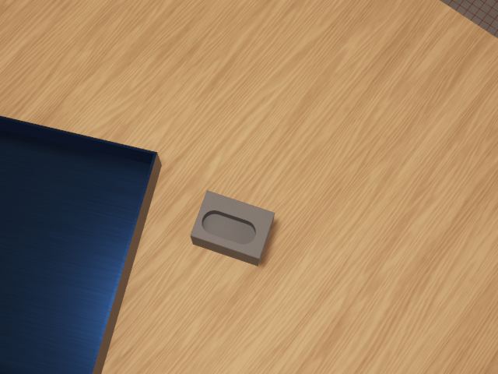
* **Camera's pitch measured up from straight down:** 16°
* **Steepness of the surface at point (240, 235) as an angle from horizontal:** 0°
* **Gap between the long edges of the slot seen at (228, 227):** 1in
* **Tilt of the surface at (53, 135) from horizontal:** 90°
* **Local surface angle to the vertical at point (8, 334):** 90°
